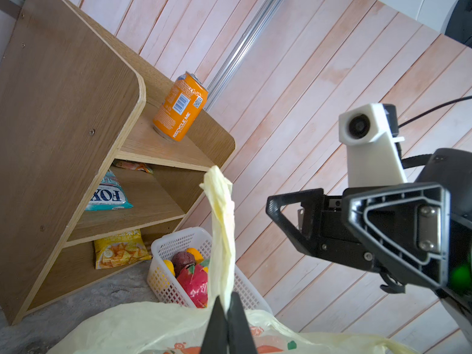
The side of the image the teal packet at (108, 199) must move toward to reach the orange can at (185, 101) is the right.
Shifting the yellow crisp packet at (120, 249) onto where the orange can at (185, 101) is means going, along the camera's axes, 0.18 meters to the right, 0.29 meters up and 0.13 meters back.
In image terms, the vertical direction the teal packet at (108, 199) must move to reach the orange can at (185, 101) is up.
